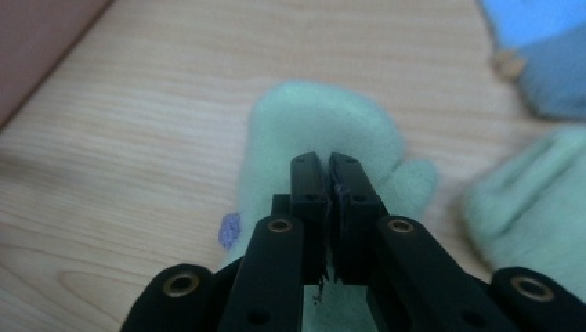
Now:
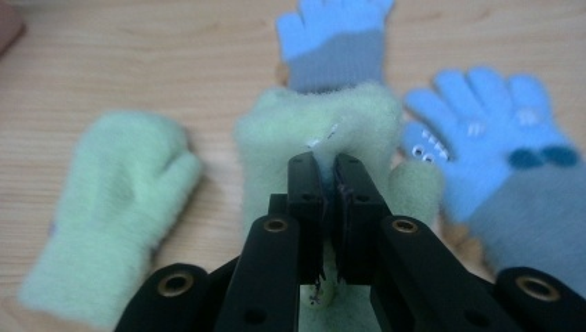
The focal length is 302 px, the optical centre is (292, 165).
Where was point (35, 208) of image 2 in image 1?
[185, 195]
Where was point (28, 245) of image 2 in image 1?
[184, 244]
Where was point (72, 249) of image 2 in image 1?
hidden
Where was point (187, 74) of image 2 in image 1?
[360, 45]
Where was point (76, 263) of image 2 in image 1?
hidden
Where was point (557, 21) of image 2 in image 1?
out of view
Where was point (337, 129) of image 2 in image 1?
moved
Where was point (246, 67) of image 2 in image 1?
[443, 47]
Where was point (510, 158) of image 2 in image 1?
out of view
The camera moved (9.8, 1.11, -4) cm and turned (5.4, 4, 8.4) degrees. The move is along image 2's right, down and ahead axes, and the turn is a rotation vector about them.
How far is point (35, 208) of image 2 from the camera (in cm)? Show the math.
Same point in image 1: (185, 195)
Lens distortion: small
Without the rotation = (185, 195) rotated by (-5.4, -4, -8.4) degrees = (167, 243)
Disparity in x = 167 - 35 = 132 px
Pixels from centre = 167 - 292 = -125 px
Depth = (focal length · move right - pixels from centre · move ahead) / disparity = (302 · 9.8 - (-125) · (-4)) / 132 = (2959.6 - 500) / 132 = 2459.6 / 132 = 18.6 cm
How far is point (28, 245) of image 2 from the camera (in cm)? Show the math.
Same point in image 1: (184, 244)
Lens distortion: small
Without the rotation = (184, 244) rotated by (-5.4, -4, -8.4) degrees = (171, 296)
Disparity in x = 171 - 28 = 143 px
Pixels from centre = 171 - 292 = -121 px
Depth = (focal length · move right - pixels from centre · move ahead) / disparity = (302 · 9.8 - (-121) · (-4)) / 143 = (2959.6 - 484) / 143 = 2475.6 / 143 = 17.3 cm
